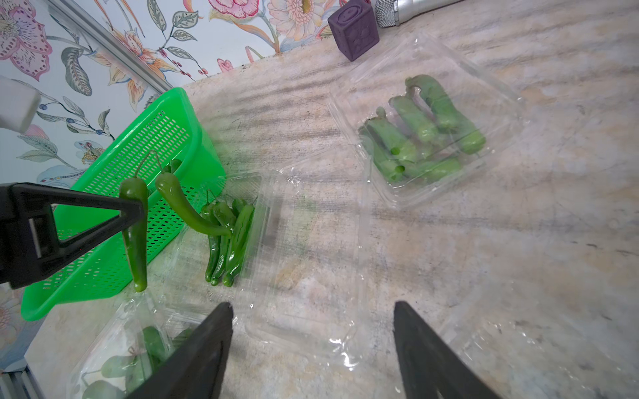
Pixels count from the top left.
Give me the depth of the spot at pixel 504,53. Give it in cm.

26.8 cm

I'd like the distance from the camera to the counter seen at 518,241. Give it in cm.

19.1 cm

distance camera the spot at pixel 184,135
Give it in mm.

489 mm

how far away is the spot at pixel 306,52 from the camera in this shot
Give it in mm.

465 mm

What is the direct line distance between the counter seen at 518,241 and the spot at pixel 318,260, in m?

0.188 m

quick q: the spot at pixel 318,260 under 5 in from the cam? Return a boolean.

false

